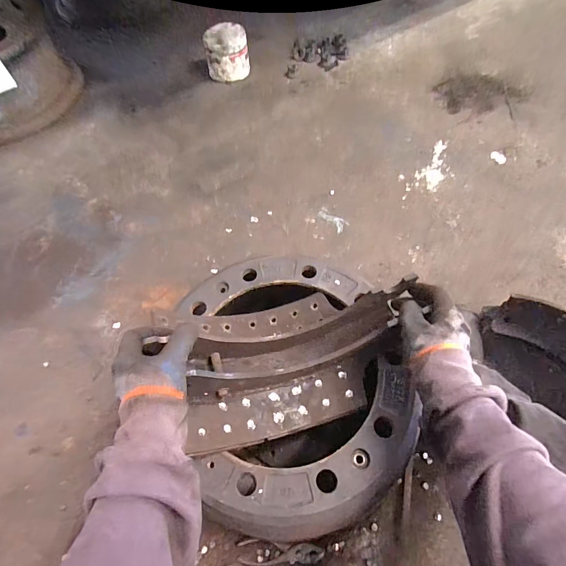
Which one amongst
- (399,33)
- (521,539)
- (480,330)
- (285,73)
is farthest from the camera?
(399,33)

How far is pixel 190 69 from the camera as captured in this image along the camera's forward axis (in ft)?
4.82

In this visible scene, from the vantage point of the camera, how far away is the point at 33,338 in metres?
0.87

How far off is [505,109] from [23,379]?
1.65 meters

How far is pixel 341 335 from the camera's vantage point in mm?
562

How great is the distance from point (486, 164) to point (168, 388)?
1155 millimetres

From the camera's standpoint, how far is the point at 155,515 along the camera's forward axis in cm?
30.7

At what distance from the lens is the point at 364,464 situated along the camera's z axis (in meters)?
0.47

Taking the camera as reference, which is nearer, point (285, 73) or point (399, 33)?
point (285, 73)

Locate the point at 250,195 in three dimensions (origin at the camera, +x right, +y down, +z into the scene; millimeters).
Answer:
(-98, -260, 1077)

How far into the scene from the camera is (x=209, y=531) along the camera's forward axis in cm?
64.8

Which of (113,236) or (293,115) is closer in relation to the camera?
(113,236)

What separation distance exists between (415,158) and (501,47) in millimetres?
771

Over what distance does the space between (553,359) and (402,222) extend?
18.66 inches

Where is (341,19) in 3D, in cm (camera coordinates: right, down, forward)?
(26.8, -121.8, 166.7)

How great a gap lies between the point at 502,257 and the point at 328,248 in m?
0.44

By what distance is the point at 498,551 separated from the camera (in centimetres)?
30.0

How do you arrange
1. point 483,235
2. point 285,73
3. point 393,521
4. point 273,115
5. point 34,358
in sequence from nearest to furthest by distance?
1. point 393,521
2. point 34,358
3. point 483,235
4. point 273,115
5. point 285,73

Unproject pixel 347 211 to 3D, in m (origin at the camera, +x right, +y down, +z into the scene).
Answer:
(0.187, -0.207, 1.039)

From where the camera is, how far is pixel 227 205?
1057 mm

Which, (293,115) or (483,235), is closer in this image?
(483,235)

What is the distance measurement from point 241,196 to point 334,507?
85.1cm

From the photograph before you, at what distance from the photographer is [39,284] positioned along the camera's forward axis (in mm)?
961
